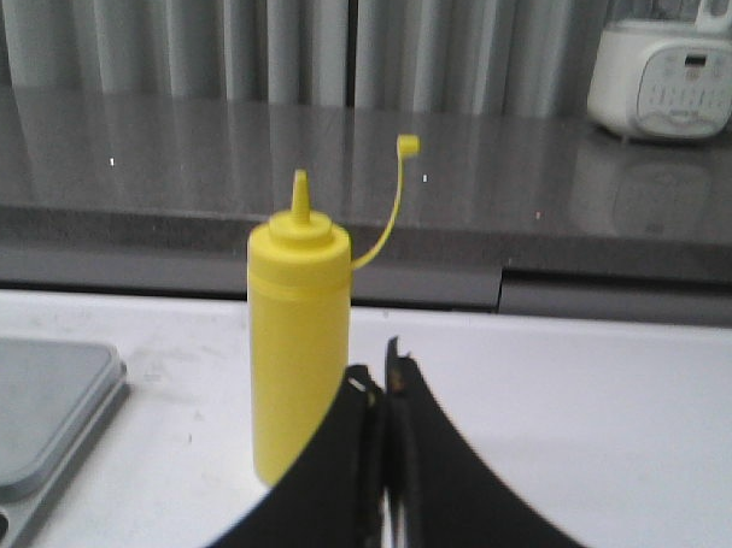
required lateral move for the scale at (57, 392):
Left
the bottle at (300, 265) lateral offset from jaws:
0.044 meters to the left
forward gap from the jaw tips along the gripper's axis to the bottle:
0.210 meters
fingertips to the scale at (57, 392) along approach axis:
0.251 meters
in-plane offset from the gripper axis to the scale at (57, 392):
0.221 meters to the left, then 0.169 meters down
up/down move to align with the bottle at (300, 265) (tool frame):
0.057 meters down
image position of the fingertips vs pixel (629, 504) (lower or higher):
Higher
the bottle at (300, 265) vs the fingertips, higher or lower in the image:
Higher
